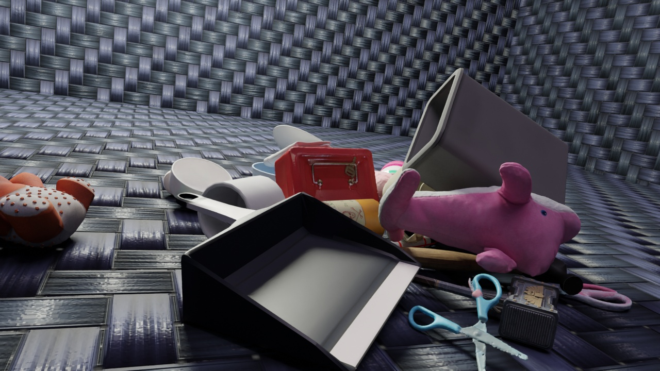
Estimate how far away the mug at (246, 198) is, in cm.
68.0
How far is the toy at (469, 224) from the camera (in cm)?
60.8
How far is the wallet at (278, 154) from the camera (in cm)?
84.5
